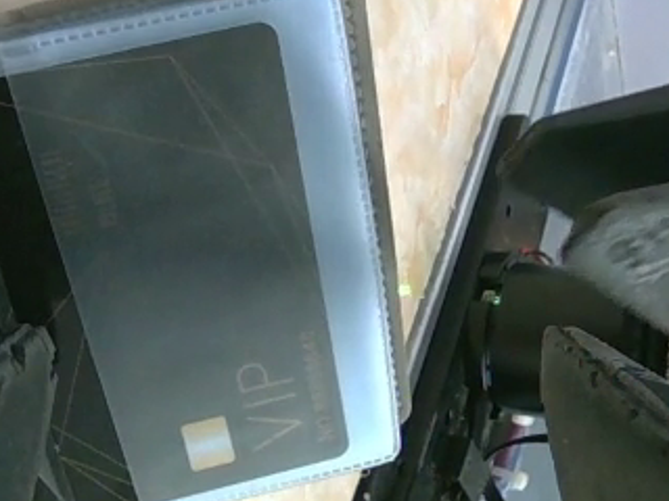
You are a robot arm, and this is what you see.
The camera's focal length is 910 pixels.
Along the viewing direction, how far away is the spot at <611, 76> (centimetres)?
61.9 cm.

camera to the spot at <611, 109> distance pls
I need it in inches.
6.2 in.

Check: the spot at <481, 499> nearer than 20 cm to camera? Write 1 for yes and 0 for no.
0

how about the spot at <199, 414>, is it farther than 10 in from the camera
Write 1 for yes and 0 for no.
0

